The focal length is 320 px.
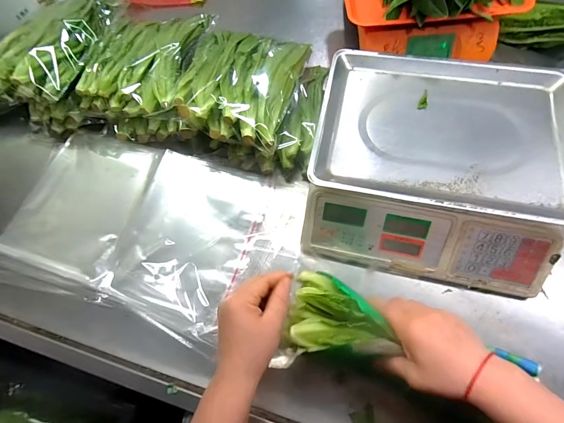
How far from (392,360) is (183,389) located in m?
0.266

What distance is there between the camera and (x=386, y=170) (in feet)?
1.380

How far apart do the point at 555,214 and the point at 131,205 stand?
1.948 ft

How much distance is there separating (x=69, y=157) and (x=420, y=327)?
59.4cm

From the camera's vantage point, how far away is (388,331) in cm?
34.7

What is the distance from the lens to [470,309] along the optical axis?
43.9 cm

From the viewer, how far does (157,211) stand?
1.738 ft

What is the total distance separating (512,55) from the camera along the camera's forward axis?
2.000 ft

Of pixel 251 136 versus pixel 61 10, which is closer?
pixel 251 136

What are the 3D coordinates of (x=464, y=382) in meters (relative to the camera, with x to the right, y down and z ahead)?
(0.172, 0.161, 0.296)

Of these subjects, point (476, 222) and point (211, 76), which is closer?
point (476, 222)

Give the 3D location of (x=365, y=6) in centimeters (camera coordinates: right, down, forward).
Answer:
(14.3, -34.9, 53.0)

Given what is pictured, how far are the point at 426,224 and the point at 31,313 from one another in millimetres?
586

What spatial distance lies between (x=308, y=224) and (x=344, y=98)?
19.5cm

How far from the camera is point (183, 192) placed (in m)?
0.537

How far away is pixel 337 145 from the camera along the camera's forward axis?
43.4 centimetres

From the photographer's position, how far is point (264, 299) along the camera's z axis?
0.344m

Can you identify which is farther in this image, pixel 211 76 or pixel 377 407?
pixel 211 76

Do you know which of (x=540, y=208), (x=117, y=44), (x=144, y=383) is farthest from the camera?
(x=117, y=44)

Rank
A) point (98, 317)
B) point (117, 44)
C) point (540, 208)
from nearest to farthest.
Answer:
point (540, 208) < point (98, 317) < point (117, 44)

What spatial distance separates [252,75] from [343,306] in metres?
0.362

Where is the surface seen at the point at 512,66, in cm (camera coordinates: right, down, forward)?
(34.4, -21.6, 45.8)

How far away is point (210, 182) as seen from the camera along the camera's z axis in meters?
0.541
